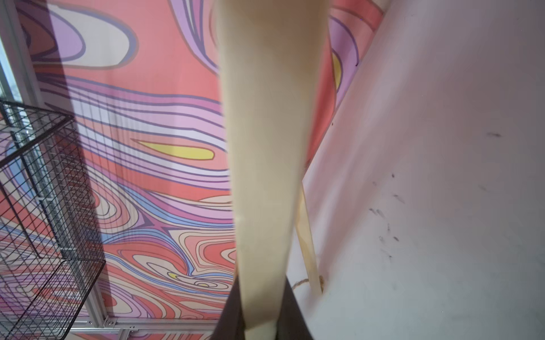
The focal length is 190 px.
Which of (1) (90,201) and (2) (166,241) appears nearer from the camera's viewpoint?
(1) (90,201)

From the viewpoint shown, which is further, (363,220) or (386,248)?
(363,220)

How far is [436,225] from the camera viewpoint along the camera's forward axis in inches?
5.78

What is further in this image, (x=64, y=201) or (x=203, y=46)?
(x=64, y=201)

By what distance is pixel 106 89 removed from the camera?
0.993 feet

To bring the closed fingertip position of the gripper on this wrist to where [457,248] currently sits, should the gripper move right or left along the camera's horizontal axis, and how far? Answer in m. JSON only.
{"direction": "right", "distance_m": 0.135}

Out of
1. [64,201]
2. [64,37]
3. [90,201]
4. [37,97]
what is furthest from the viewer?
[90,201]

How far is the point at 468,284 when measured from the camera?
0.408ft

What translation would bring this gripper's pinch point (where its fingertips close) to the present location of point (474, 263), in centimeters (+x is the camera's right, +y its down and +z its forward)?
(13.6, 0.6, 2.8)

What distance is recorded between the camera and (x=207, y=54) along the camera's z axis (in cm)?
28.8

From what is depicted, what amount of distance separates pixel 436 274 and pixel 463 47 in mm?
165

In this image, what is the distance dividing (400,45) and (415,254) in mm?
201

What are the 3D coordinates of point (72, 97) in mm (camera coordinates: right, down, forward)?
(-305, -109, 304)

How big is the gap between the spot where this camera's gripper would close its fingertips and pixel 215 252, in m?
0.519

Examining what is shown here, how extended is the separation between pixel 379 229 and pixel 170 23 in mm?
355

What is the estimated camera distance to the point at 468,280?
0.410 feet

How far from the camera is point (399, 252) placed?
0.170 metres

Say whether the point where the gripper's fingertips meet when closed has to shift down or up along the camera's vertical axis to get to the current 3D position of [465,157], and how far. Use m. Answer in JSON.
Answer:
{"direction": "up", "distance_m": 0.059}

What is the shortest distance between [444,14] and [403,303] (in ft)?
0.779

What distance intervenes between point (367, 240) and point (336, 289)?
0.259 ft

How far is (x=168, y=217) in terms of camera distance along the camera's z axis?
1.544ft

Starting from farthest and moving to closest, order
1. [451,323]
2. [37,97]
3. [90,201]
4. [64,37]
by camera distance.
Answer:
[90,201] → [37,97] → [64,37] → [451,323]

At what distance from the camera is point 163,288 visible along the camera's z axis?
25.35 inches

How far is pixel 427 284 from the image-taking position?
146mm

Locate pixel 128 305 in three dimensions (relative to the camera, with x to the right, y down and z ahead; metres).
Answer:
(-0.484, 0.455, 0.683)

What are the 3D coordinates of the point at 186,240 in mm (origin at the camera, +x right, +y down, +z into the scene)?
(-209, 179, 522)

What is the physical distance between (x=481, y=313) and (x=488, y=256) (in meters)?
0.033
